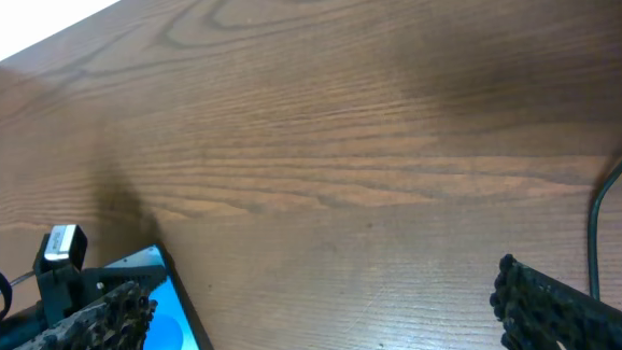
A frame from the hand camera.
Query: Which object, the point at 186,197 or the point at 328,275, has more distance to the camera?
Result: The point at 186,197.
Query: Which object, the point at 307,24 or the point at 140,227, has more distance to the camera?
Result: The point at 140,227.
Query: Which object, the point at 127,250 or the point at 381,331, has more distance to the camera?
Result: The point at 127,250.
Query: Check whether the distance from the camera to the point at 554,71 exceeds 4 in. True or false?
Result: True.
